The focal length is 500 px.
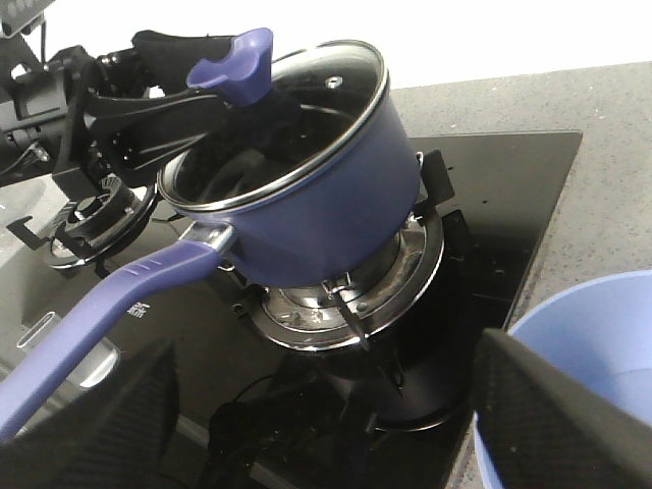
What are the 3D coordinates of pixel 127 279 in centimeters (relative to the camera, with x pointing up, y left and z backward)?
(-2.4, 10.6, -26.4)

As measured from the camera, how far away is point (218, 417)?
369 millimetres

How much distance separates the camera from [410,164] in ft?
1.067

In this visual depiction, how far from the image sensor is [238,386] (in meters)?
0.381

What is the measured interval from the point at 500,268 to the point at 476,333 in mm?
55

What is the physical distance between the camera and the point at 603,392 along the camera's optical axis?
0.909 feet

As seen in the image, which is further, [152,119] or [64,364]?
[152,119]

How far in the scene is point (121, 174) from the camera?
0.977 ft

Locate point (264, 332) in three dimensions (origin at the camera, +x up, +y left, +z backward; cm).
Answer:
(-7.9, 5.3, -39.9)

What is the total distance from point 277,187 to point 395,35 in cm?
36.1

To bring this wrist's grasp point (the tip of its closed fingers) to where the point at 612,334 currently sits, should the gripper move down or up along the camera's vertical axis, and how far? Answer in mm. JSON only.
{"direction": "down", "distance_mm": 25}

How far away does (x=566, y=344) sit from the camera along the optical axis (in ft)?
0.954

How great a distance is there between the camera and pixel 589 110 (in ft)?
1.414

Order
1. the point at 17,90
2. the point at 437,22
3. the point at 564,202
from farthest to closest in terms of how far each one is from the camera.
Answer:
the point at 437,22
the point at 564,202
the point at 17,90

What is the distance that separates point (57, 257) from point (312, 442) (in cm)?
48.5

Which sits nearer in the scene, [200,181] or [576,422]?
[576,422]

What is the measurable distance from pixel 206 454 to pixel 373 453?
126mm

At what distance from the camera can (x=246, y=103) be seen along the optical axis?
0.313 metres

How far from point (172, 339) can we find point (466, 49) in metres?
0.414

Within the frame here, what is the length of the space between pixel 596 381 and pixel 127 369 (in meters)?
0.273

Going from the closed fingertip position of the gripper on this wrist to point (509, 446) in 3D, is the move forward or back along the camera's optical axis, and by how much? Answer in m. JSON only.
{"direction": "back", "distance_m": 0.021}

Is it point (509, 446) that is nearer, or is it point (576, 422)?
point (576, 422)

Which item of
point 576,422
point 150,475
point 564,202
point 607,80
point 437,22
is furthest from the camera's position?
point 437,22

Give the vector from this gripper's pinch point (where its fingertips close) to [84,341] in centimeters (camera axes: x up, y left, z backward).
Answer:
(-2.0, 12.0, -12.7)

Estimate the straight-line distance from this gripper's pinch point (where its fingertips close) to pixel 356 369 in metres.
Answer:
0.237

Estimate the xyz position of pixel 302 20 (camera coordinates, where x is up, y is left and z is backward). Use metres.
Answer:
(0.259, 0.034, -0.610)

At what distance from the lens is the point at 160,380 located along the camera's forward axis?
99 mm
